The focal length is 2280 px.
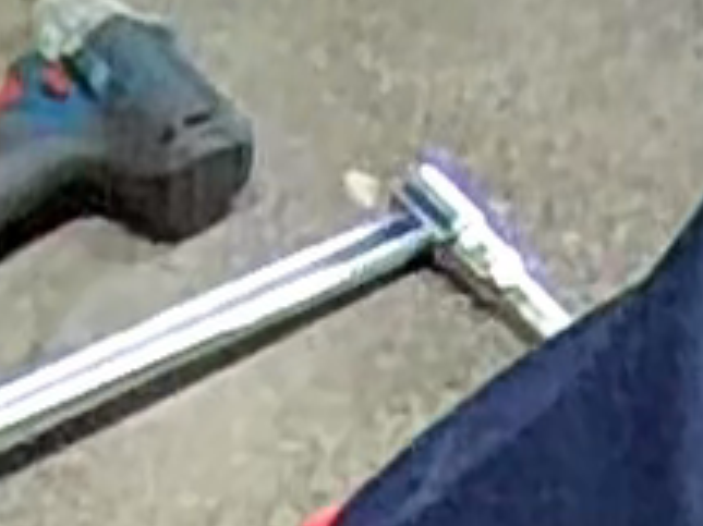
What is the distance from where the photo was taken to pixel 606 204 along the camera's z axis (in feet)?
3.213

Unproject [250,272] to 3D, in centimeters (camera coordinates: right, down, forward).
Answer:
(-4.2, 0.4, 94.0)

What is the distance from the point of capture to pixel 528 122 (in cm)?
102.3

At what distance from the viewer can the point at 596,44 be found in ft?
3.394

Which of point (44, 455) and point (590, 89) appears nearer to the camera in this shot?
point (44, 455)

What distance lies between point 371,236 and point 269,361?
7.2cm

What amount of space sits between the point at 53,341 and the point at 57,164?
0.074m

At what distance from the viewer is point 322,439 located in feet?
2.977

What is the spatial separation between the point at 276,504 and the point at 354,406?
0.055 metres

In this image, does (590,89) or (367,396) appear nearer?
(367,396)

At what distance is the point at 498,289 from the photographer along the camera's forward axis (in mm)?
945

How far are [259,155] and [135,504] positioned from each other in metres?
0.164

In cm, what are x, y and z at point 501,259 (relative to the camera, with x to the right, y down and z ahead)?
(6.1, -0.2, 94.7)

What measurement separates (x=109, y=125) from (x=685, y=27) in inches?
10.84

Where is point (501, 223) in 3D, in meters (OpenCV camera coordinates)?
(0.062, -0.016, 0.956)

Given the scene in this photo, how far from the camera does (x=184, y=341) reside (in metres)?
0.909

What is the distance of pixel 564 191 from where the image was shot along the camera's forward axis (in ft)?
3.261

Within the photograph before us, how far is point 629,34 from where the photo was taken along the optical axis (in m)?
1.039

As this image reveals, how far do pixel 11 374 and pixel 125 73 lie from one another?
135mm

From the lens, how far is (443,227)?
94.8 cm
